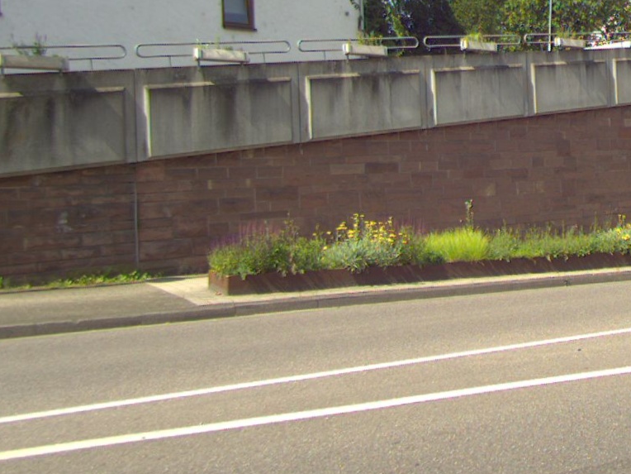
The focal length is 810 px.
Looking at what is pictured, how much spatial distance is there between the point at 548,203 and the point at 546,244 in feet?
12.6

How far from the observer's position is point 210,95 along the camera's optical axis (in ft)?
41.2

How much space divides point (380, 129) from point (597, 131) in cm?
566

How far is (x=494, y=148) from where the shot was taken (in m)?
15.5

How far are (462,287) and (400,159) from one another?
3885 millimetres

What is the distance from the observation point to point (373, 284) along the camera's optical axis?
10.8 metres

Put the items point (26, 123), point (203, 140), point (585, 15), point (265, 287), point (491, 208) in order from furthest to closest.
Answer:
point (585, 15) → point (491, 208) → point (203, 140) → point (26, 123) → point (265, 287)

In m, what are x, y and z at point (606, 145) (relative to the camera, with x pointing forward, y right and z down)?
(17.03, 6.35, -1.88)

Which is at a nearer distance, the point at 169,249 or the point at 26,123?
the point at 26,123

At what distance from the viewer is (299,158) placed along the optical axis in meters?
13.5

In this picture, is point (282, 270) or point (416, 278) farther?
point (416, 278)

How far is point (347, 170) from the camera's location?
1391cm

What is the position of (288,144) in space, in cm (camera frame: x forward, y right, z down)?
(1344, -40, -144)

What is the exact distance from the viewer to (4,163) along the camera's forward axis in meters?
11.3

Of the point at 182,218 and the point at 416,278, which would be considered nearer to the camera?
the point at 416,278

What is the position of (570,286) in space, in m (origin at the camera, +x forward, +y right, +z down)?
(10.95, 3.51, 0.69)

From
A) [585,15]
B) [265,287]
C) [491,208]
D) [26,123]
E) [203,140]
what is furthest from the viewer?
[585,15]

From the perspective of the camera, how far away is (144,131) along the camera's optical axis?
39.8 ft

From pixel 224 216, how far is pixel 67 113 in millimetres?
2606

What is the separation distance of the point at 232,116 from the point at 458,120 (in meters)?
4.52

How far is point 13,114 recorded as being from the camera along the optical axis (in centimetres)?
1135

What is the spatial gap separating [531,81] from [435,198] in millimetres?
3212

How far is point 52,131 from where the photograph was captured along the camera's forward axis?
11.5 metres
